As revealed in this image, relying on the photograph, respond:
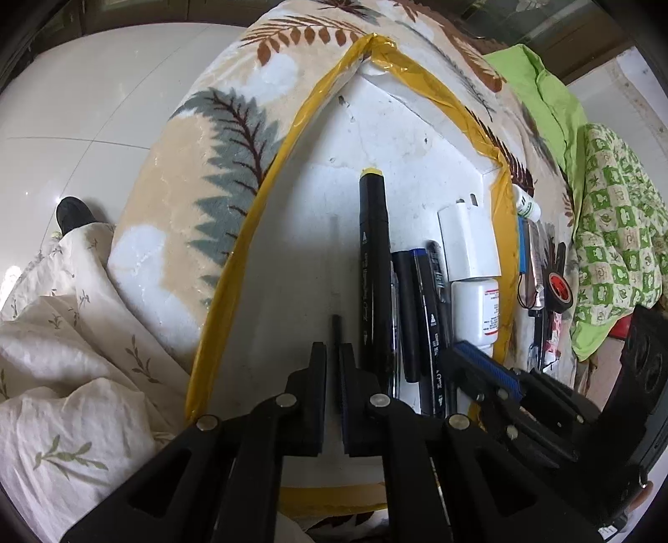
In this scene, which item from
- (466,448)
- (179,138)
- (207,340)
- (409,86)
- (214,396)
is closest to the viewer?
(466,448)

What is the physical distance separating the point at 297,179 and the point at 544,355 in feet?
1.07

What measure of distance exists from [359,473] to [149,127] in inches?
35.03

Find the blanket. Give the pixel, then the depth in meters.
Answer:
[209,167], 0.131 meters

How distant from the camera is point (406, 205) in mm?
172

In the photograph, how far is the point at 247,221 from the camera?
79mm

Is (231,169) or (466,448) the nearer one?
(466,448)

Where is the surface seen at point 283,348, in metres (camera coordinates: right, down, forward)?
(-0.024, 0.033, 0.124)

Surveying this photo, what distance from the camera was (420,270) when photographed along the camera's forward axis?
15.4 cm

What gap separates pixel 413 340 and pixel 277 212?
108mm

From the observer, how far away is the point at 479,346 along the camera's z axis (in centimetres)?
14.9

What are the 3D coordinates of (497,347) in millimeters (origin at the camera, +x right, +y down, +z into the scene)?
(125, 50, 161)

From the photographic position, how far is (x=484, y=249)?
167 mm

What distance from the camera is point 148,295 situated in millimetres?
114

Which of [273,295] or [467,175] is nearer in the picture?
[273,295]

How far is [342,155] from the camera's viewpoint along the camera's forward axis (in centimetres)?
15.2

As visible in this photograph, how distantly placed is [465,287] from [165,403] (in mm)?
192

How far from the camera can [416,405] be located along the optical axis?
153 mm
